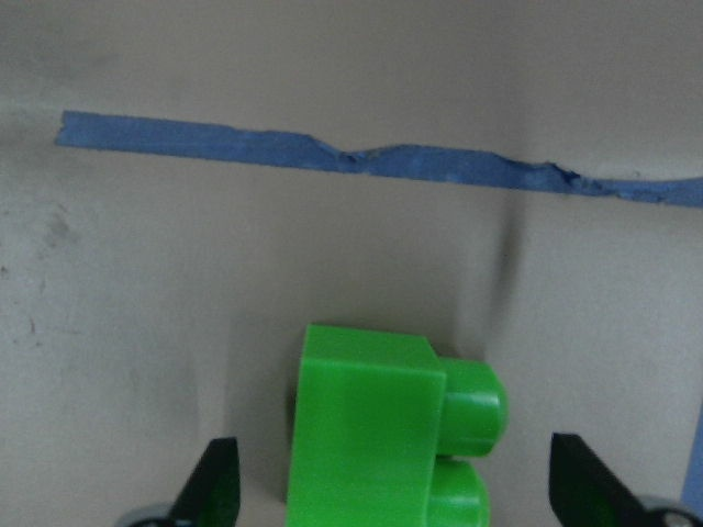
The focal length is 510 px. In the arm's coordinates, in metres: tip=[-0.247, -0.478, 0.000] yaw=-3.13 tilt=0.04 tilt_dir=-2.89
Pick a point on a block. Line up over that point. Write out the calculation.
Block: at (374, 429)
Spot straight below the gripper: (391, 447)
Error right in the picture ≈ -0.007 m
Error up in the picture ≈ 0.019 m
Picture right, in the arm's axes = (cos(yaw), sin(yaw)) = (cos(-3.13), sin(-3.13)) = (-1.000, -0.012)
Picture up, in the arm's axes = (-sin(yaw), cos(yaw)) = (0.012, -1.000)
Move = error right × picture right + error up × picture up = -0.007 × (-1.000, -0.012) + 0.019 × (0.012, -1.000) = (0.007, -0.019) m
New position = tip + move = (-0.247, -0.478) + (0.007, -0.019) = (-0.240, -0.497) m
Distance to move = √(0.007² + (-0.019)²) = 0.02025 m
Already lined up (within 0.02 m)? 0.02025 ≥ 0.02, so no
